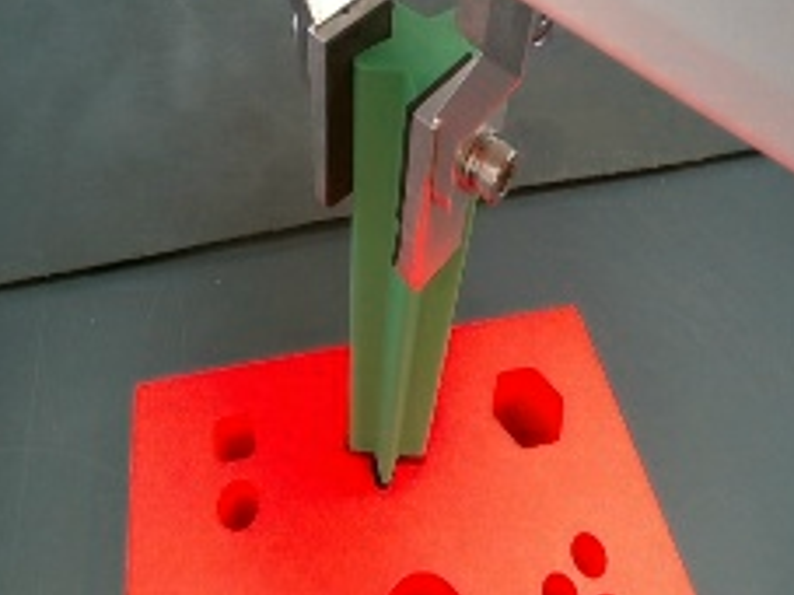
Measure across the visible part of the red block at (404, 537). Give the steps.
Actual size ≈ 23.1 cm
Edge pixels: (131, 537), (669, 537)
Size in pixels = 669 - 131 = 538 px
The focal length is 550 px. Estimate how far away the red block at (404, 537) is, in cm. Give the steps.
Depth = focal length * actual size / size in pixels = 550 * 23.1 / 538 = 23.6 cm
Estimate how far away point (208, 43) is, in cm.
34.7
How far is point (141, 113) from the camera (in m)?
0.346
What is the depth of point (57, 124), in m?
0.339
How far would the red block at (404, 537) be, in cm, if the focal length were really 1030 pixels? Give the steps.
Depth = focal length * actual size / size in pixels = 1030 * 23.1 / 538 = 44.2 cm
